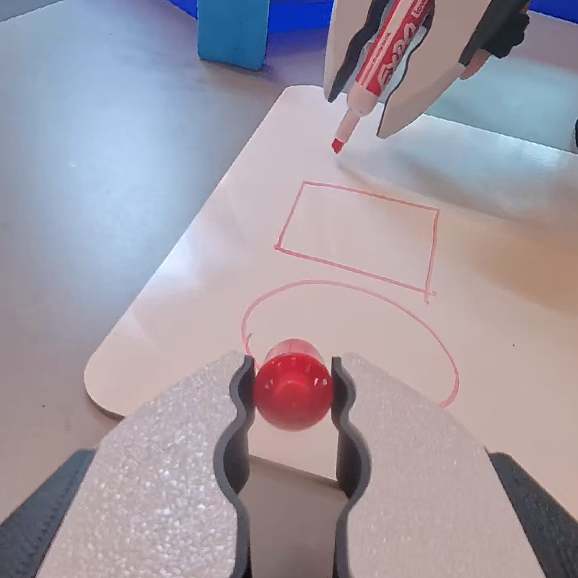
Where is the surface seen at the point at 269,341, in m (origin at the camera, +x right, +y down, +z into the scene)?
(-0.009, 0.026, 0.230)

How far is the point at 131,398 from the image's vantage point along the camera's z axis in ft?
0.646

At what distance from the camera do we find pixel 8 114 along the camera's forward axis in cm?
34.6

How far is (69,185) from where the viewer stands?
299mm

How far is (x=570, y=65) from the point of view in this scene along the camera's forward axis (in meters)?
0.575

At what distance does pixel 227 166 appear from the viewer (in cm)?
33.8

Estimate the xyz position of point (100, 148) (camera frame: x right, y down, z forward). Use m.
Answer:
(-0.106, -0.072, 0.332)

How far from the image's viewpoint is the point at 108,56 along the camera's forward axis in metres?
0.430

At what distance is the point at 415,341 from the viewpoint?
243 millimetres

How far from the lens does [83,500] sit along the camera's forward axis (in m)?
0.079

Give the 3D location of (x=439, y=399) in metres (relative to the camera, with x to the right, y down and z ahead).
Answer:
(0.061, 0.048, 0.217)

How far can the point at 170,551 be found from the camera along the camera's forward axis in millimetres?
70
